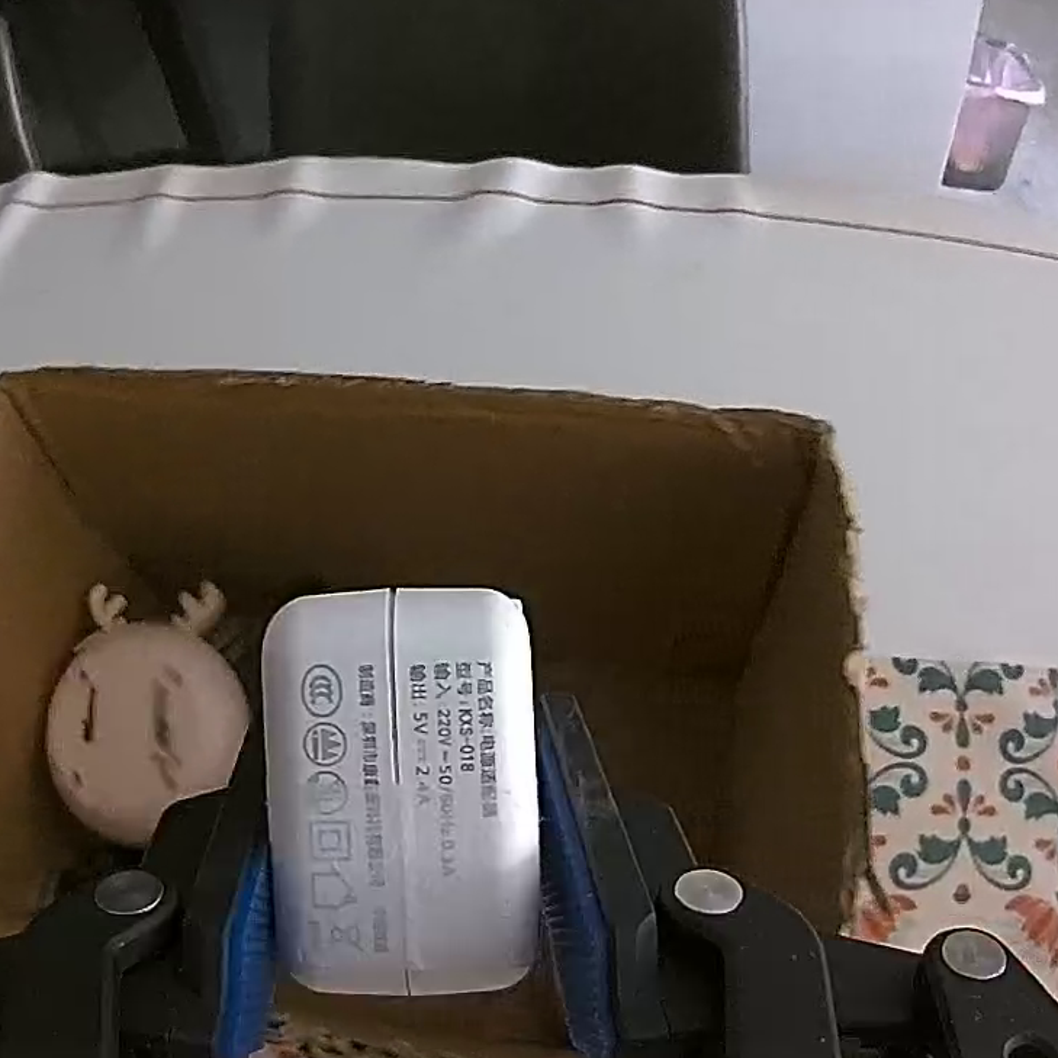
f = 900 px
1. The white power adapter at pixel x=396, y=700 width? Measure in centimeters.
2.7cm.
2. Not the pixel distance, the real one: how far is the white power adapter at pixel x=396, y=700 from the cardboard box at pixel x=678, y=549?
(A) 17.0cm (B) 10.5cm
(A) 17.0cm
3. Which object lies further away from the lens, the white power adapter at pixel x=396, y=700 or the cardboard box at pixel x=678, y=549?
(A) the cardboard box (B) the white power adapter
(A) the cardboard box
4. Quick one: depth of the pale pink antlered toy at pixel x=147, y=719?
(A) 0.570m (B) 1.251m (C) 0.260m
(C) 0.260m
